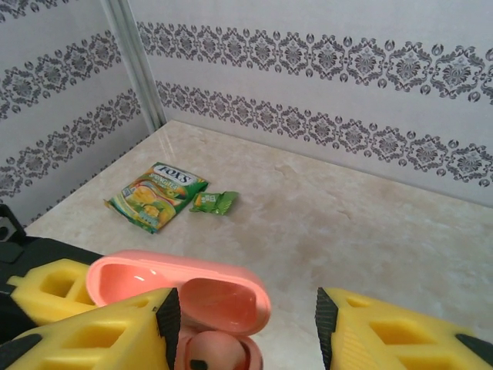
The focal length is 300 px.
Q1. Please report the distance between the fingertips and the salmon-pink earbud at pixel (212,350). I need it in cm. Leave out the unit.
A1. 2.0

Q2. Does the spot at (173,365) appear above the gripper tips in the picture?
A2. No.

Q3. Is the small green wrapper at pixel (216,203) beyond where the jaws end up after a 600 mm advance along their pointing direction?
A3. No.

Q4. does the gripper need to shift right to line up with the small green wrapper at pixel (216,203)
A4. No.

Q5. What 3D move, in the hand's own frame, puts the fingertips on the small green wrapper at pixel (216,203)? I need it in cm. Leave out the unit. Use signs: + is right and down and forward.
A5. (-5.1, 18.3, 39.8)

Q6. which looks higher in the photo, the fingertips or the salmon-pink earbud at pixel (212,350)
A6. The fingertips.

